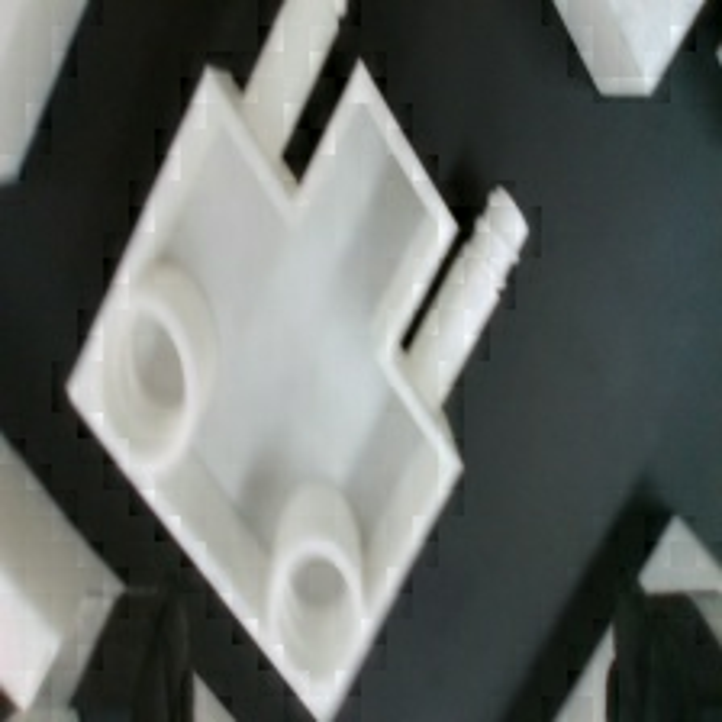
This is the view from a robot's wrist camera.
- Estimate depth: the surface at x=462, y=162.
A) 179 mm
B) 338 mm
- A
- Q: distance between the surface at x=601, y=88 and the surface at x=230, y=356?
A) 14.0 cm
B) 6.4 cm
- A
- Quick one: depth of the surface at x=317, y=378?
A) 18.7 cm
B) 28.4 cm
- A
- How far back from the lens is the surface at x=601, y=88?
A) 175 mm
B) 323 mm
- A
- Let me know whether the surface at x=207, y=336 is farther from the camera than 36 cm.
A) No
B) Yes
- A
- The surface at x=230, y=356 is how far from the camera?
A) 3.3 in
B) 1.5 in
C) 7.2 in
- C
